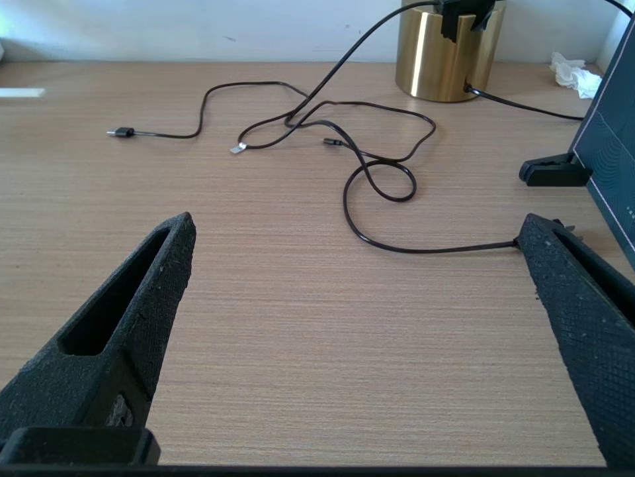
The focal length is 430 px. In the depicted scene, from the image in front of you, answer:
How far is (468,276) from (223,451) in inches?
9.06

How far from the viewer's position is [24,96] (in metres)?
0.541

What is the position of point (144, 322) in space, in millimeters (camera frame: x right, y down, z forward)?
(-34, 17, 86)

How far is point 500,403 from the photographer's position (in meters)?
0.281

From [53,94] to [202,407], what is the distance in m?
0.515

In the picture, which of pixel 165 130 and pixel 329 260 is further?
pixel 165 130

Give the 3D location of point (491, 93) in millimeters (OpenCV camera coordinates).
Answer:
(230, -192, 558)

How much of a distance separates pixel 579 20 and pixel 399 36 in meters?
0.259

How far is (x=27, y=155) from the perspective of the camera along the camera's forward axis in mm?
488

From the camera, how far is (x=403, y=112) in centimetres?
53.2

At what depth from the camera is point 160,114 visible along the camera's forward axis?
1.784 ft

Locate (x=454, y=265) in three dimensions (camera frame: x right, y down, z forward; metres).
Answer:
(0.118, 0.024, 0.365)

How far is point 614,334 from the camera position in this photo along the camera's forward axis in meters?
0.081

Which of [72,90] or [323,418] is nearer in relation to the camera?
[323,418]

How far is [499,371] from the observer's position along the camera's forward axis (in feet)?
0.971

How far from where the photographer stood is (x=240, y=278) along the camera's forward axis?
360 millimetres

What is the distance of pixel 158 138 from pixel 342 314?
323mm

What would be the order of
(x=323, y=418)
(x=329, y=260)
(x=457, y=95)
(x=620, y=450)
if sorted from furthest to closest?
(x=457, y=95)
(x=329, y=260)
(x=323, y=418)
(x=620, y=450)

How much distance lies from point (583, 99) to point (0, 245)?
0.678 m

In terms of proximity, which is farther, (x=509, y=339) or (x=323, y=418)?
(x=509, y=339)

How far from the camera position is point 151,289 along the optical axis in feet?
0.294

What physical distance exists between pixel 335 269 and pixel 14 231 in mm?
305

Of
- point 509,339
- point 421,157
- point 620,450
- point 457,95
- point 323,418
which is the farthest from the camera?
point 457,95
